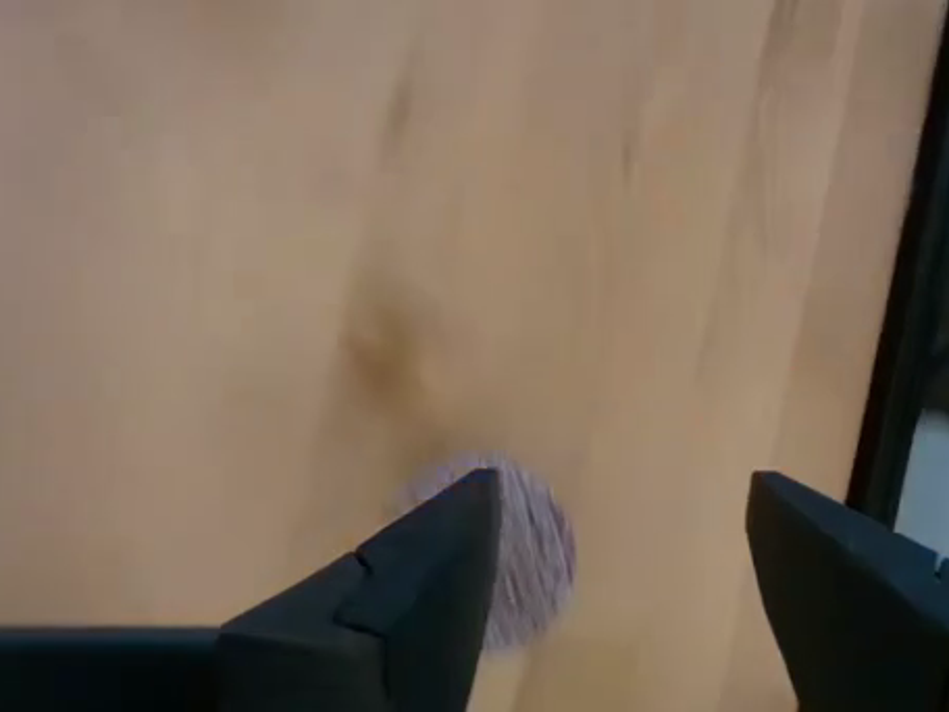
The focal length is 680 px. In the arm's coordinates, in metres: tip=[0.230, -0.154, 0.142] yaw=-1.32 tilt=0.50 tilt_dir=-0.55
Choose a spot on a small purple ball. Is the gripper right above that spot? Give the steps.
Small purple ball: pixel (519, 546)
Spot straight below the gripper: (442, 432)
Gap right in the picture ≈ 0.018 m
Gap up in the picture ≈ -0.036 m
Picture right, in the arm's axes = (cos(yaw), sin(yaw)) = (cos(-1.32), sin(-1.32)) = (0.248, -0.969)
Picture up, in the arm's axes = (-sin(yaw), cos(yaw)) = (0.969, 0.248)
Move = gap right * picture right + gap up * picture up = 0.018 * (0.248, -0.969) + (-0.036) * (0.969, 0.248) = (-0.030, -0.026) m
Target = tip + move = (0.230, -0.154) + (-0.030, -0.026) = (0.200, -0.180) m
Distance to move = sqrt((-0.030)^2 + (-0.026)^2) = 0.040 m
Lined up (within 0.02 m)? 0.040 >= 0.02, so no
